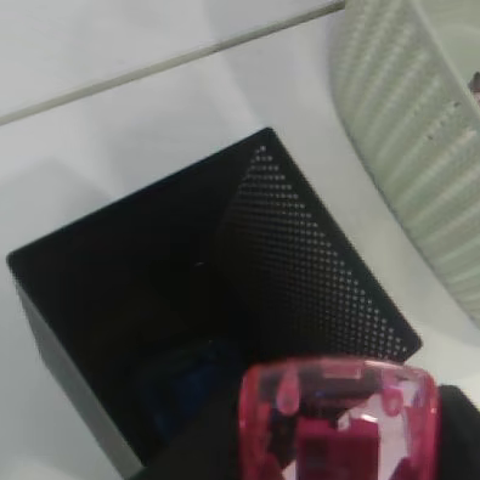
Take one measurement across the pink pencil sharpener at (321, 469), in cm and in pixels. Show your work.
True size ≈ 3.3 cm
Endpoints: (242, 469), (434, 469)
Size in pixels = 434 − 242 = 192 px
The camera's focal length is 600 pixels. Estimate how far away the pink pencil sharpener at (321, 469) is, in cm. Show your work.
Distance from the camera = focal length × true size / size in pixels = 600 × 3.3 / 192 = 10.3 cm
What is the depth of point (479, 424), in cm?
10.0
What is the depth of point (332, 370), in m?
0.10
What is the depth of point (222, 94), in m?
0.28
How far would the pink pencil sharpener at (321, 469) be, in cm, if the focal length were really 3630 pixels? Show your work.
Distance from the camera = focal length × true size / size in pixels = 3630 × 3.3 / 192 = 62.4 cm
